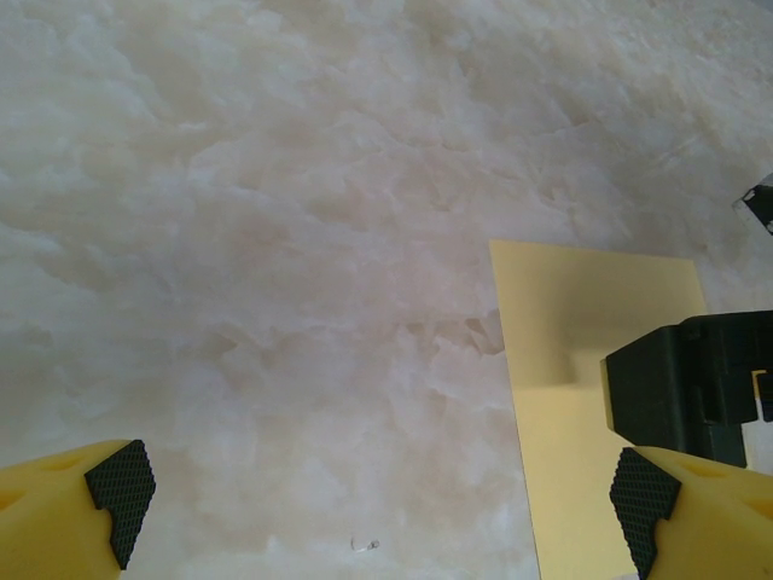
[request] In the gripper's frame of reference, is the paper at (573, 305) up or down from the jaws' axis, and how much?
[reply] 6.4 cm down
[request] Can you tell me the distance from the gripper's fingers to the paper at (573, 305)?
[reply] about 23.7 cm
